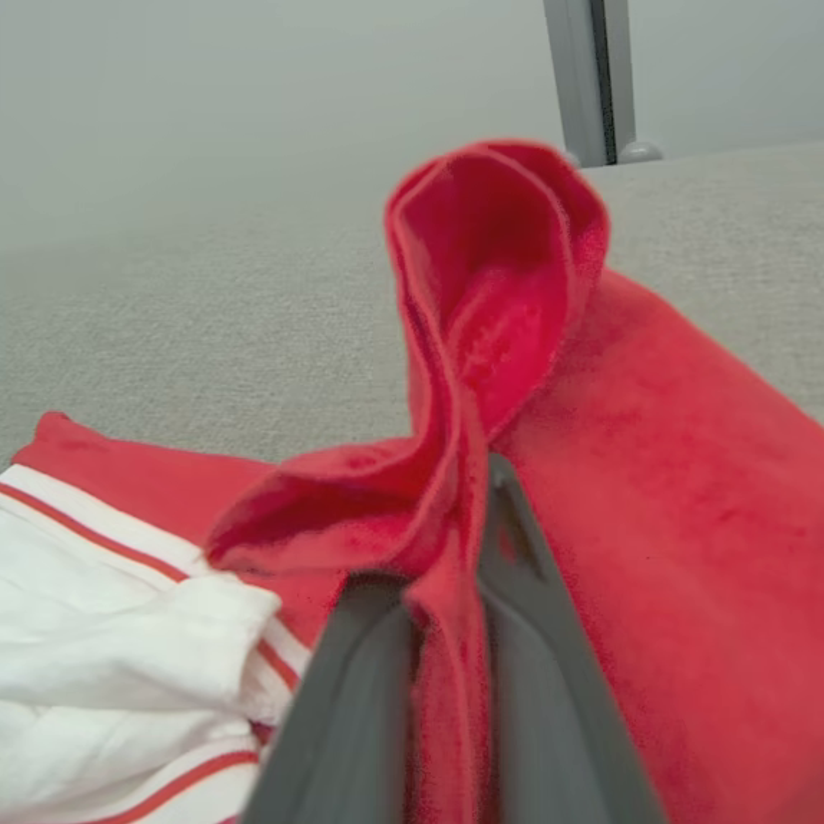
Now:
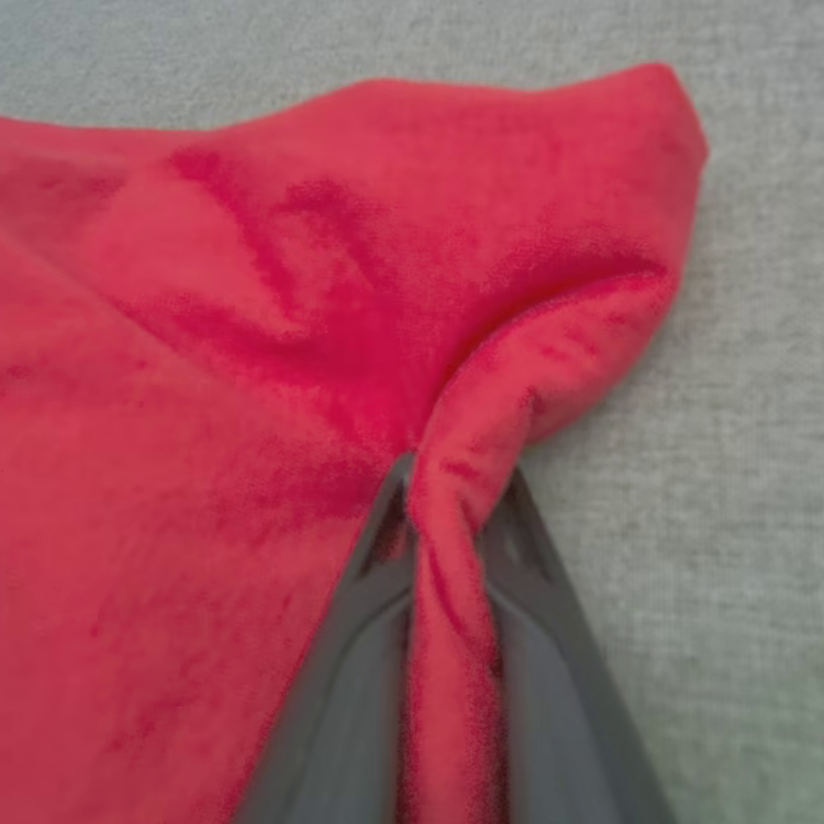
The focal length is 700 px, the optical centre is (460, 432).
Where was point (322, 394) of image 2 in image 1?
hidden
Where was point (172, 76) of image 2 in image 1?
[258, 408]
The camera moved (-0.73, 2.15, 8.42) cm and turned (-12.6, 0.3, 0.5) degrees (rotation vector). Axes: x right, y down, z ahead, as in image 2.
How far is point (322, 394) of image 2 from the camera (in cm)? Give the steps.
Same point in image 1: hidden, so can't triangulate
Depth ≈ 9.9 cm
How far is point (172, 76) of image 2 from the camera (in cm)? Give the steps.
Same point in image 1: (258, 408)
Lens distortion: small
Corrected for the turn = (258, 408) rotated by (12.6, -0.3, -0.5) degrees = (247, 252)
Disparity in y = 252 - 76 = 176 px
Pixels from centre = 252 - 432 = -180 px
Depth = (focal length × move down - pixels from centre × move ahead) / disparity = (700 × 2.15 - (-180) × 8.42) / 176 = (1505 - (-1515.6)) / 176 = 3020.6 / 176 = 17.2 cm
